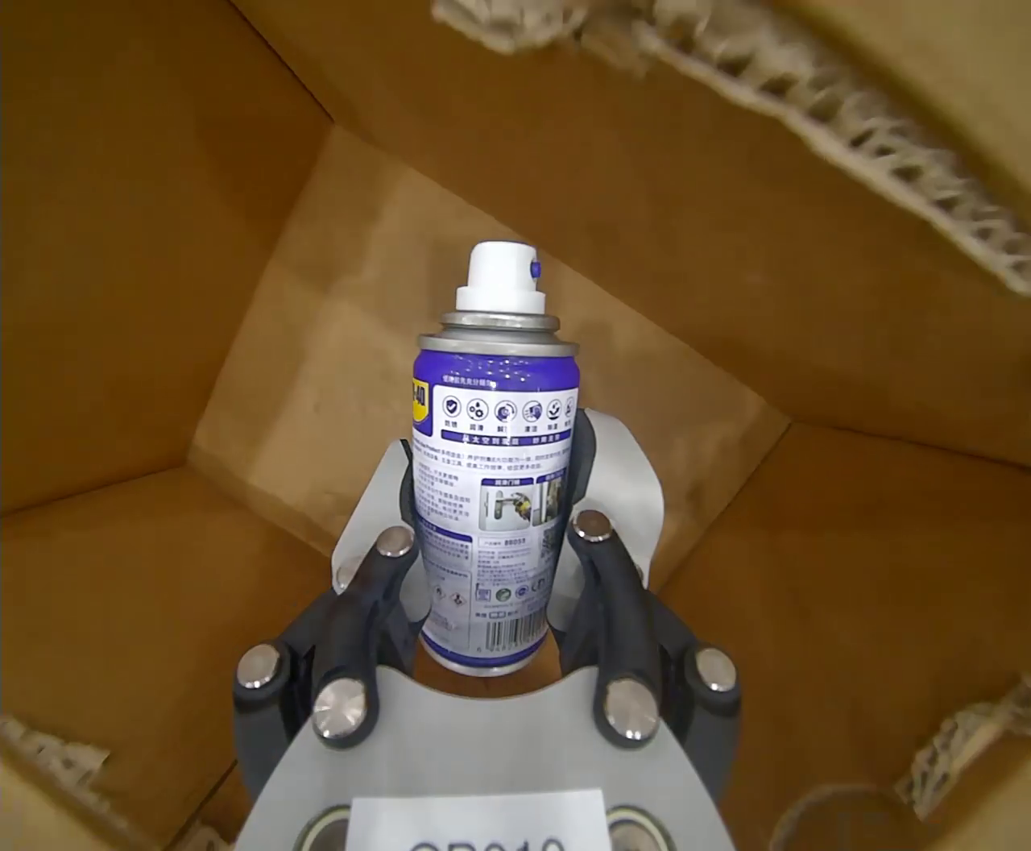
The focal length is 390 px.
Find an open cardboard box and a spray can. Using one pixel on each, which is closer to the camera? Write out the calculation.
Open cardboard box: pixel (120, 242), depth ≈ 14.1 cm
Spray can: pixel (491, 420), depth ≈ 9.2 cm
Comparison: 9.2 < 14.1
Closer: spray can
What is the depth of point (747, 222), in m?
0.085
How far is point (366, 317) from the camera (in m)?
0.216
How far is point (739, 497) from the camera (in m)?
0.208
